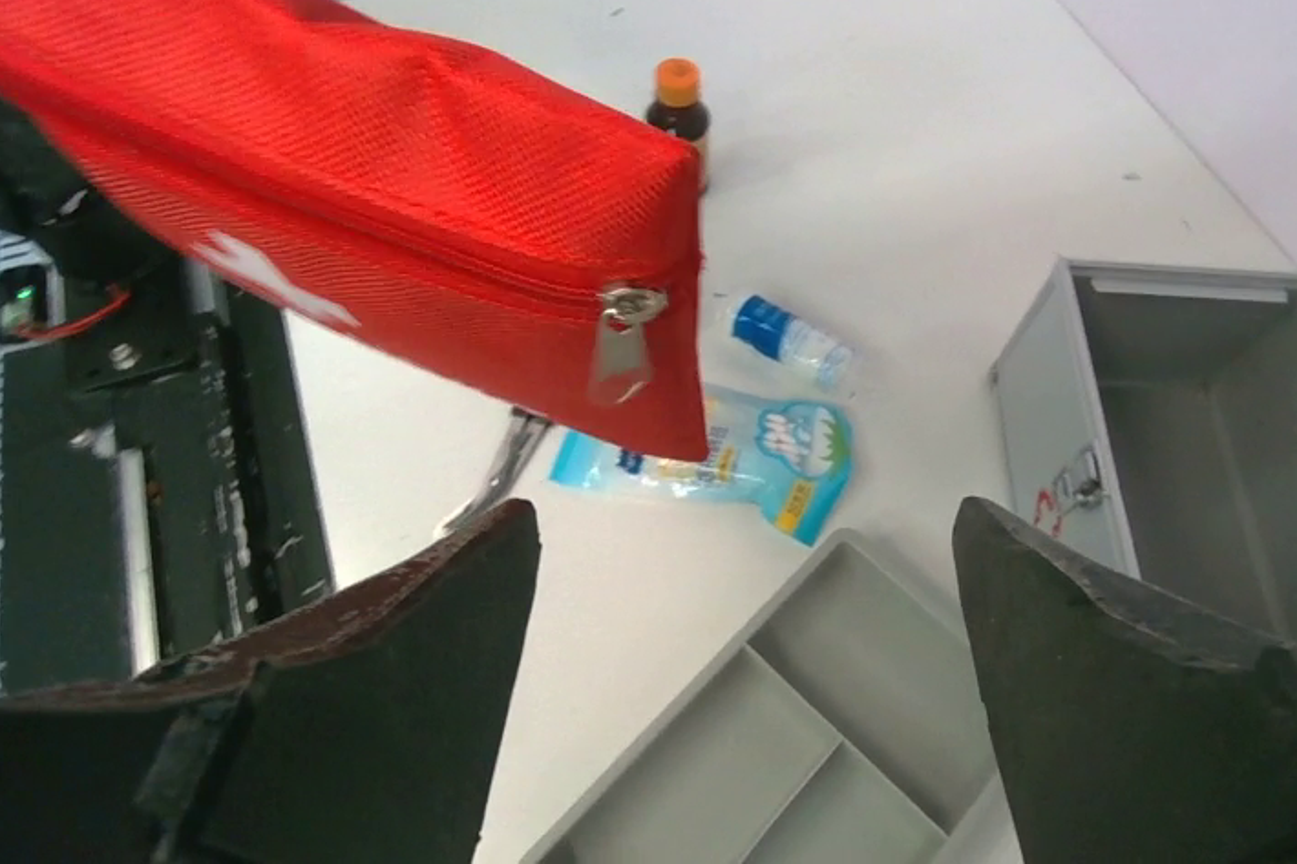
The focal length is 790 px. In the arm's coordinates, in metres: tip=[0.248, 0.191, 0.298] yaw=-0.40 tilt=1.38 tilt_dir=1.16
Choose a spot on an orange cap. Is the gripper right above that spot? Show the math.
Orange cap: pixel (676, 79)
Going straight down, the gripper lands at: (722, 724)
Error right in the image ≈ -0.036 m
Error up in the image ≈ 0.375 m
Image right, in the arm's axes = (cos(yaw), sin(yaw)) = (cos(-0.40), sin(-0.40)) = (0.921, -0.389)
Image up, in the arm's axes = (-sin(yaw), cos(yaw)) = (0.389, 0.921)
Move = error right × image right + error up × image up = -0.036 × (0.921, -0.389) + 0.375 × (0.389, 0.921) = (0.113, 0.359) m
Goal = tip + move = (0.248, 0.191) + (0.113, 0.359) = (0.361, 0.550) m
Distance to move = √(0.113² + 0.359²) = 0.376 m
Lined up (within 0.02 m)? 0.376 ≥ 0.02, so no
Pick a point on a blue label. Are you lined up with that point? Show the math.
Blue label: pixel (788, 338)
Going straight down, the gripper lands at: (722, 724)
Error right in the image ≈ 0.037 m
Error up in the image ≈ 0.224 m
Image right, in the arm's axes = (cos(yaw), sin(yaw)) = (cos(-0.40), sin(-0.40)) = (0.921, -0.389)
Image up, in the arm's axes = (-sin(yaw), cos(yaw)) = (0.389, 0.921)
Move = error right × image right + error up × image up = 0.037 × (0.921, -0.389) + 0.224 × (0.389, 0.921) = (0.121, 0.192) m
Goal = tip + move = (0.248, 0.191) + (0.121, 0.192) = (0.369, 0.383) m
Distance to move = √(0.121² + 0.192²) = 0.227 m
Lined up (within 0.02 m)? 0.227 ≥ 0.02, so no
